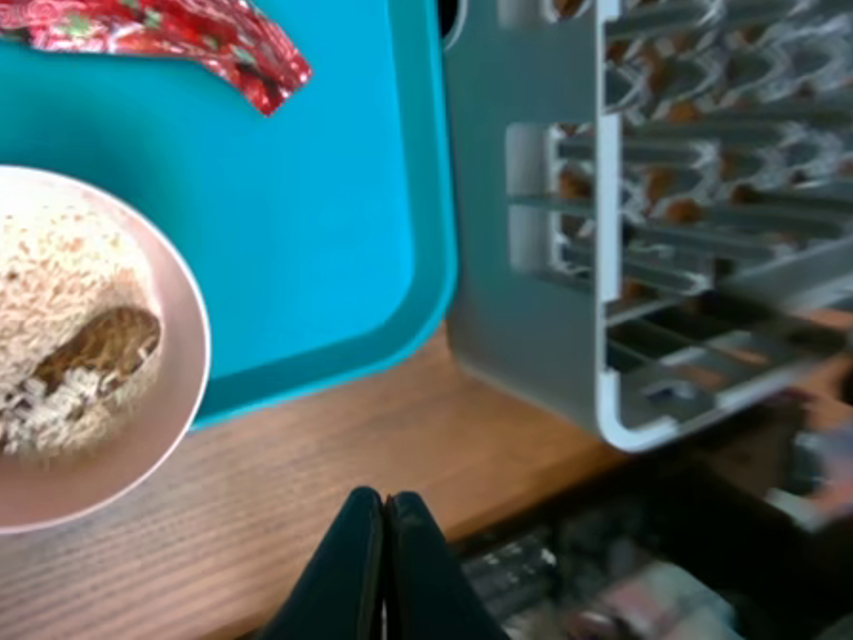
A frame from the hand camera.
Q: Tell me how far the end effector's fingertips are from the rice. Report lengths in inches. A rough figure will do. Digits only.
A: 7
